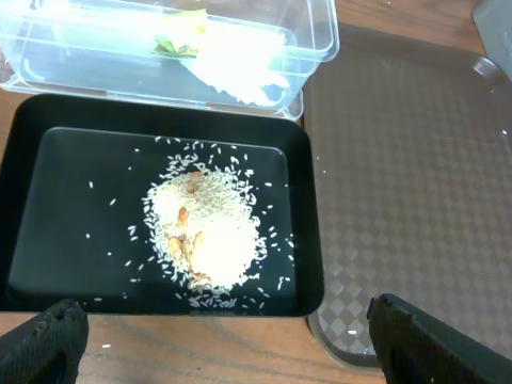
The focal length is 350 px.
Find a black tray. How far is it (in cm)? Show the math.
Position in the image: (43, 265)
Opposite edges: (145, 313), (150, 106)
Size in the image = √((150 − 145)² + (313 − 106)²) = 207 px
Physical size ≈ 18.9 cm
Distance from the camera = focal length × physical size ÷ size in the image = 350 × 18.9 ÷ 207 = 32.0 cm
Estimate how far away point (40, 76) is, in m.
0.34
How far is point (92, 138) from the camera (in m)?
0.34
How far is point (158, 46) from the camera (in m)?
0.29
